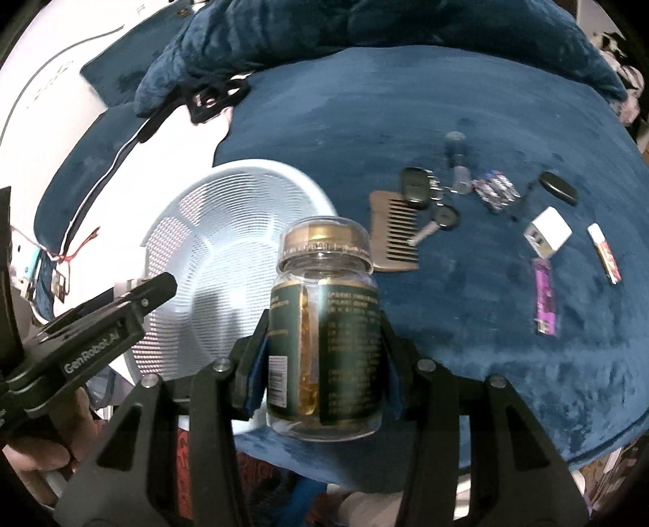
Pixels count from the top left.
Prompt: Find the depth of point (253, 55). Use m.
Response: 0.474 meters.

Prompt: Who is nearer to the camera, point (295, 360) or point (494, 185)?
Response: Point (295, 360) is nearer.

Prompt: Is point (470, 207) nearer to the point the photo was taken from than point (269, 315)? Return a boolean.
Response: false

